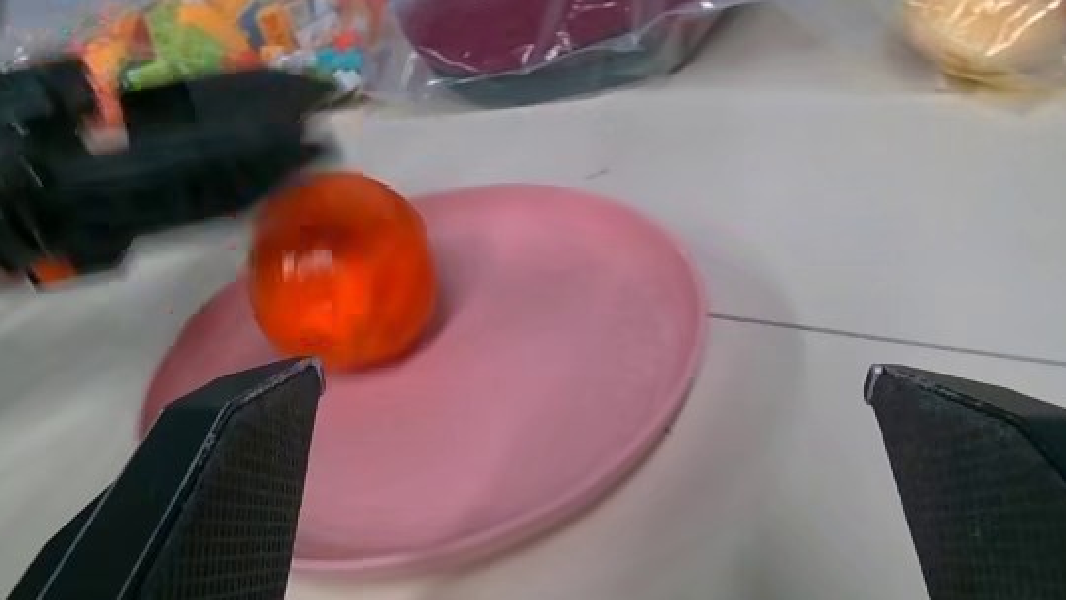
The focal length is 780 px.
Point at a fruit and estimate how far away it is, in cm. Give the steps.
Location: (342, 277)
Edges: (249, 272), (433, 272)
Apparent span = 433 − 249 = 184 px
Physical span ≈ 6.4 cm
Distance from the camera = focal length × physical span ÷ apparent span = 780 × 6.4 ÷ 184 = 27.1 cm
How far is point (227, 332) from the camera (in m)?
0.31
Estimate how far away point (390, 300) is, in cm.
26.8
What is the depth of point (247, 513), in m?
0.08
